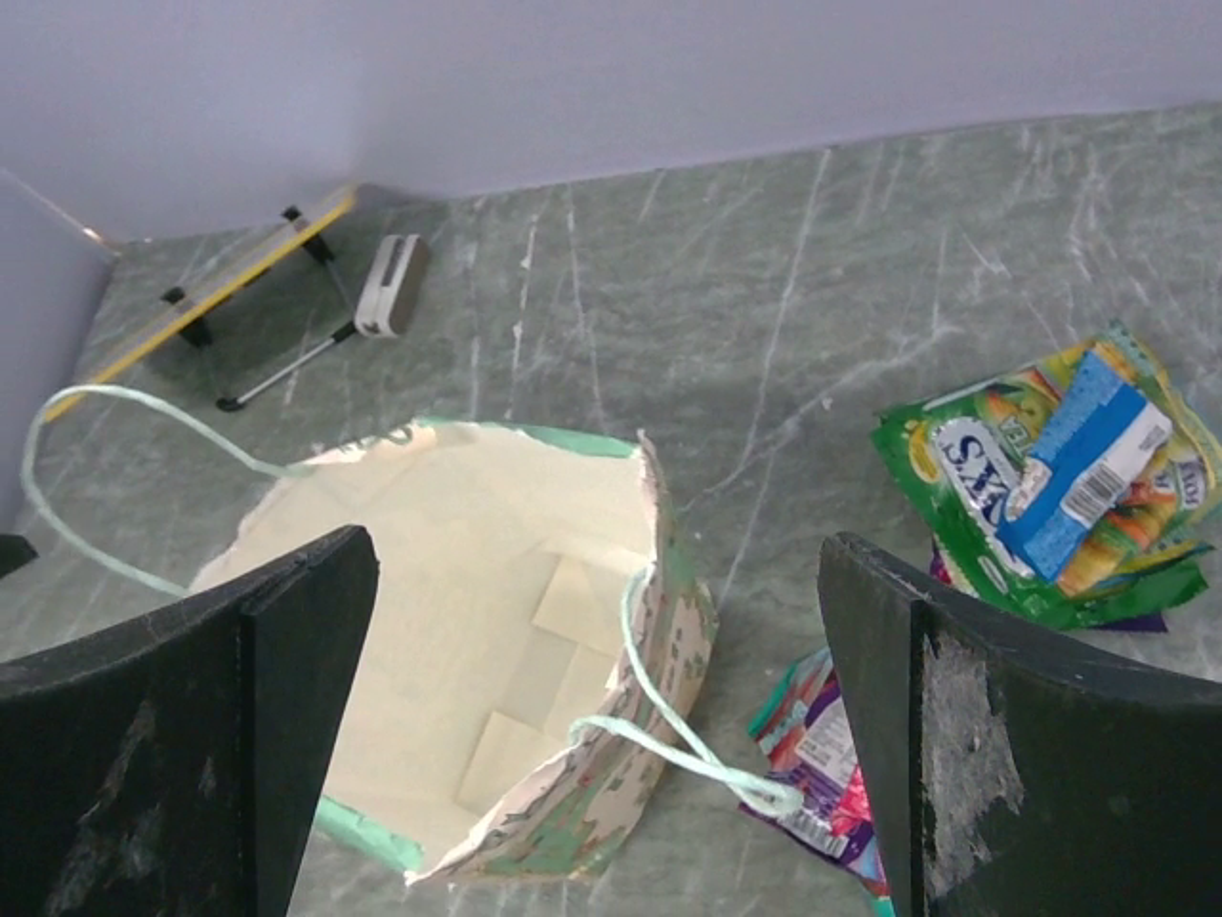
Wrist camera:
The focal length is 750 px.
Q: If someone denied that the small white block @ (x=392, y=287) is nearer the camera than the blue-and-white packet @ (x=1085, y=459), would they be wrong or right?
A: right
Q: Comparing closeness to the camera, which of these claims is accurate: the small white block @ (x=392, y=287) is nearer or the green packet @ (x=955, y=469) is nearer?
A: the green packet is nearer
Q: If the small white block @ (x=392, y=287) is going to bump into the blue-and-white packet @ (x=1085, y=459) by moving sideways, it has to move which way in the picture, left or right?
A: right
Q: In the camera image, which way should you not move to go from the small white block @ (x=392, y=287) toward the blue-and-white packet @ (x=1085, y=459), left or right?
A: left
